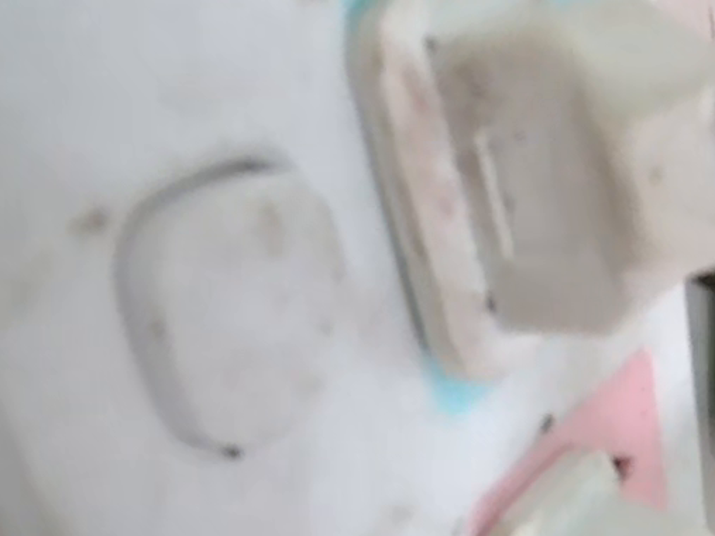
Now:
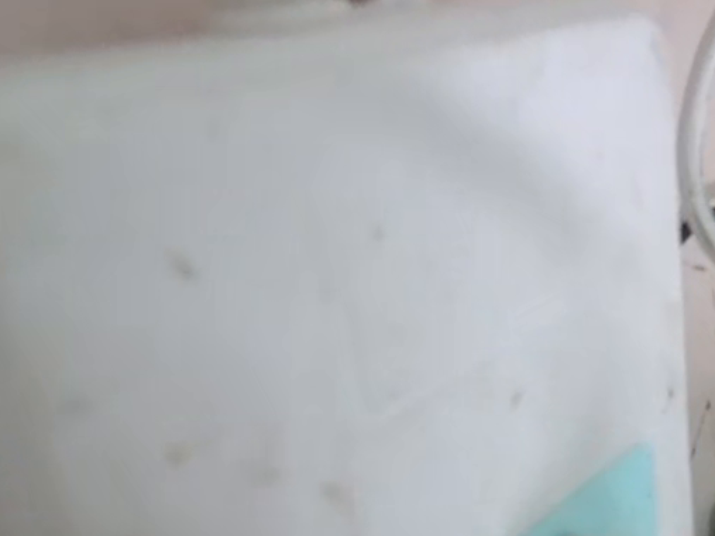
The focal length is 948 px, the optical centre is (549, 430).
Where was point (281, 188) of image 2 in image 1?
out of view
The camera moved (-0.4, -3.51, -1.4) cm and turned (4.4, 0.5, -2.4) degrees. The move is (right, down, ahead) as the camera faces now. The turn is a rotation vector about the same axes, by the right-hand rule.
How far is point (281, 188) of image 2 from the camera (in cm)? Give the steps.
In image 1: out of view, so can't triangulate
Depth ≈ 6.4 cm
